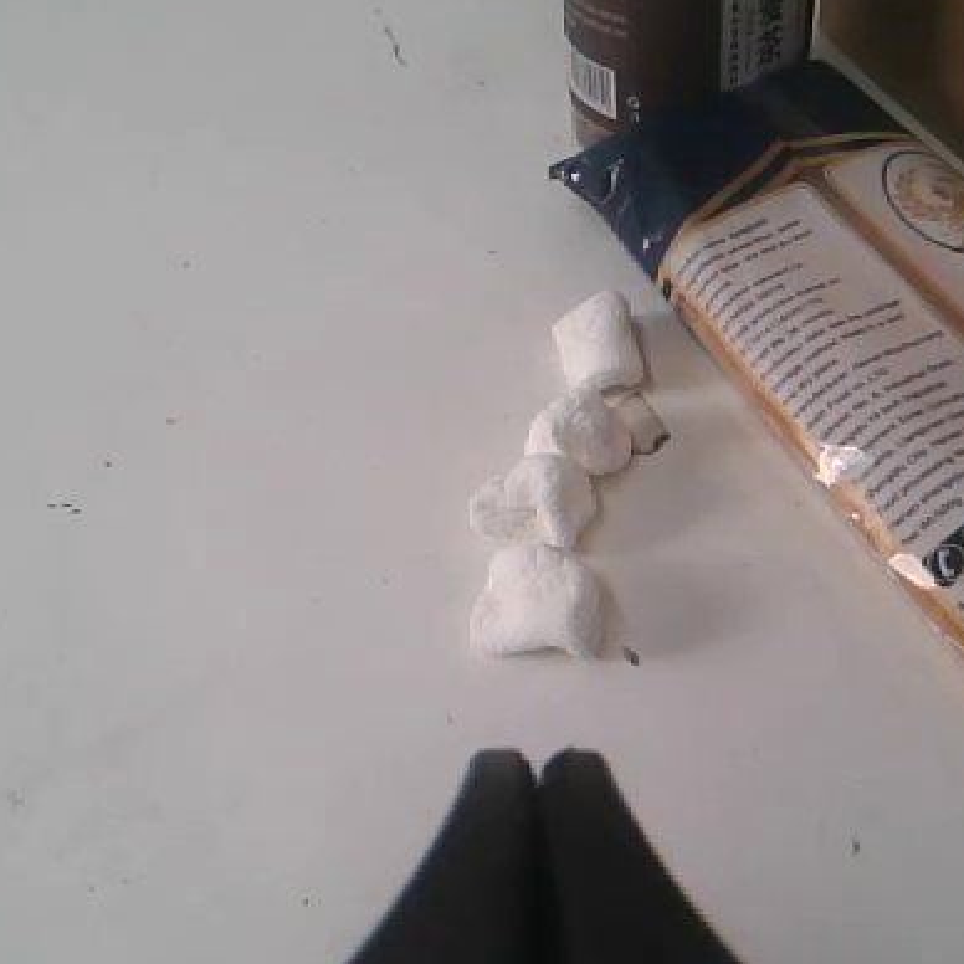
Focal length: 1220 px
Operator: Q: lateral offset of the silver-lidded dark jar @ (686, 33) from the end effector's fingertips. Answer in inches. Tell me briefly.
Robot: I'd say 1.7 inches to the right.
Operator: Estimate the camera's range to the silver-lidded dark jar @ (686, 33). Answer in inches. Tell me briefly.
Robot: Depth: 13.1 inches.
